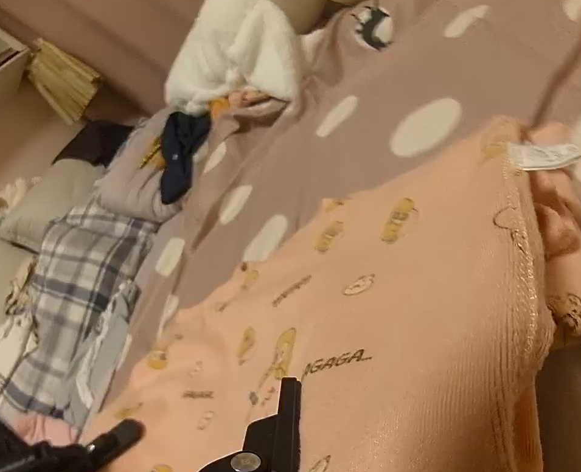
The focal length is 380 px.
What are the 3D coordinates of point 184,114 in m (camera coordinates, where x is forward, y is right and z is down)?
(0.770, -0.230, -0.270)

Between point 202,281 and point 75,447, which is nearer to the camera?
point 75,447

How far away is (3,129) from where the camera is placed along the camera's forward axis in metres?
1.292

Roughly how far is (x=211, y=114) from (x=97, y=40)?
1.146 m

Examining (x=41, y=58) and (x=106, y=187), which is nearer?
(x=106, y=187)

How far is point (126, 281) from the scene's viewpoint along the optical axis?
80.1cm

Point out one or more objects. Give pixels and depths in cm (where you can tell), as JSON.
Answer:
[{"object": "garment", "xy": [398, 362]}, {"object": "white care label", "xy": [547, 156]}, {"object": "plaid cloth", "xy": [81, 288], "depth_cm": 77.1}]

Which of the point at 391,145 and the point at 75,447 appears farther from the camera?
the point at 391,145

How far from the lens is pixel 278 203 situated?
40.5 centimetres

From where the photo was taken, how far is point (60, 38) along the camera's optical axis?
4.227 ft

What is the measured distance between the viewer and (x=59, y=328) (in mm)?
708

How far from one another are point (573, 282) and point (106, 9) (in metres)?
1.732

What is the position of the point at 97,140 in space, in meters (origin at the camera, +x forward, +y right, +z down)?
(1.331, -0.769, -0.404)

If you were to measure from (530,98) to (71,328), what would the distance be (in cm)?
87.3

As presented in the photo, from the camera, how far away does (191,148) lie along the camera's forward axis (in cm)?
75.9

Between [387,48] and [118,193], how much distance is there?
782 millimetres

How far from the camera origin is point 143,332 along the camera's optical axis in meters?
0.519

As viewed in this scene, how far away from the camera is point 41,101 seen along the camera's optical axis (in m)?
1.465
